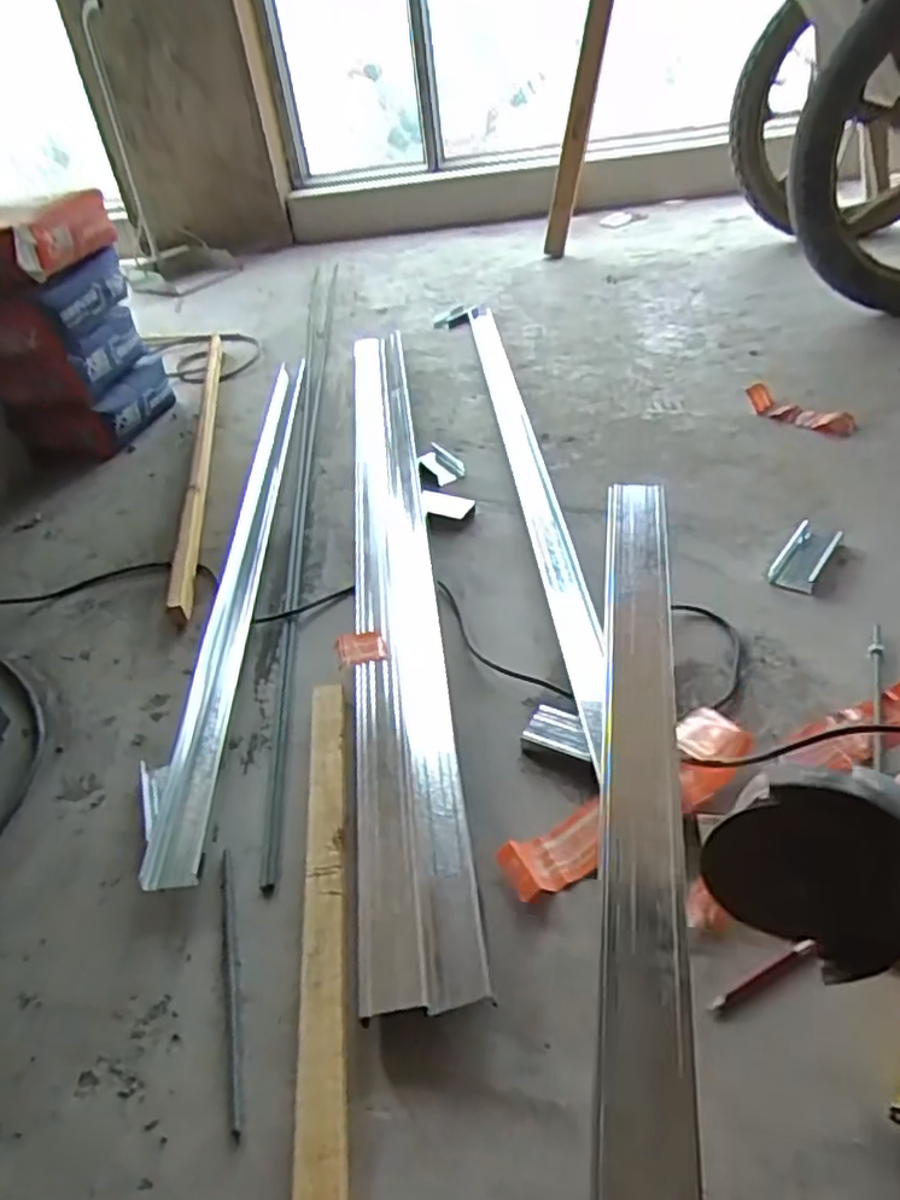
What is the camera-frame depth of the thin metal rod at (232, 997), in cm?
58.1
